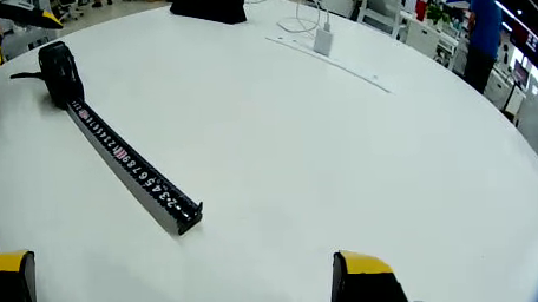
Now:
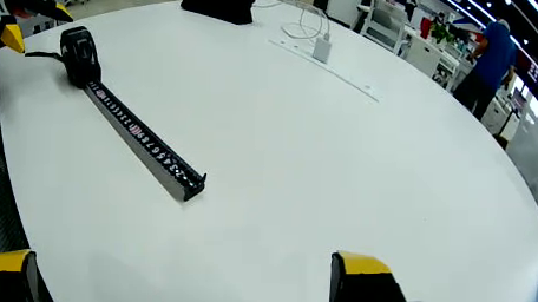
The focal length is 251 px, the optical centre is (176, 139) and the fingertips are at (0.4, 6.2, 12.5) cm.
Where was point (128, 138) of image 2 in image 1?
[112, 163]
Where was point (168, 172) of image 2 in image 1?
[158, 202]
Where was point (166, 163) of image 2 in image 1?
[156, 191]
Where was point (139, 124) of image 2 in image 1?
[124, 146]
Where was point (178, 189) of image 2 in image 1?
[171, 222]
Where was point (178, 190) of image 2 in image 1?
[172, 223]
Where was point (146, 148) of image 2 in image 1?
[133, 173]
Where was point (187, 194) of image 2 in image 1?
[181, 227]
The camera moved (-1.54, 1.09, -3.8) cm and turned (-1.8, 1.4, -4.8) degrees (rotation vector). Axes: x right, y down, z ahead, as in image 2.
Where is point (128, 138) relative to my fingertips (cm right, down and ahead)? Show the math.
In image 1: (112, 163)
Lens distortion: small
Without the rotation = (112, 163) rotated by (1.8, -1.4, 4.8) degrees = (104, 149)
Disparity in x = 104 − 128 = -24 px
Pixels from centre = 104 − 176 = -72 px
Depth = (focal length × move right − pixels from centre × move ahead) ÷ disparity = (251 × (-1.54) − (-72) × (-3.8)) ÷ (-24) = (-386.54 − 273.6) ÷ (-24) = -660.14 ÷ (-24) = 27.5 cm
Right of the camera ≈ -5.4 cm
Down from the camera ≈ 0.0 cm
Offset = (right, down, depth) − fingertips = (-5.4, 0.0, 27.5) − (0.4, 6.2, 12.5) = (-5.8, -6.2, 15.0) cm
Would closing now pinch that exact spot? no
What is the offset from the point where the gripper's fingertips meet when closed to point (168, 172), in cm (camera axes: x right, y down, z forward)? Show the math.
In image 1: (158, 202)
Lens distortion: small
Without the rotation = (158, 202) rotated by (1.8, -1.4, 4.8) degrees = (147, 192)
Disparity in x = 147 − 168 = -21 px
Pixels from centre = 147 − 176 = -29 px
Depth = (focal length × move right − pixels from centre × move ahead) ÷ disparity = (251 × (-1.54) − (-29) × (-3.8)) ÷ (-21) = (-386.54 − 110.2) ÷ (-21) = -496.74 ÷ (-21) = 23.7 cm
Right of the camera = (x − centre x) × depth ÷ focal length = (168 − 176) × 23.7 ÷ 251 = -0.8 cm
Down from the camera = (y − centre y) × depth ÷ focal length = (172 − 139) × 23.7 ÷ 251 = 3.1 cm
Offset = (right, down, depth) − fingertips = (-0.8, 3.1, 23.7) − (0.4, 6.2, 12.5) = (-1.2, -3.1, 11.2) cm
Would closing now pinch that exact spot? no
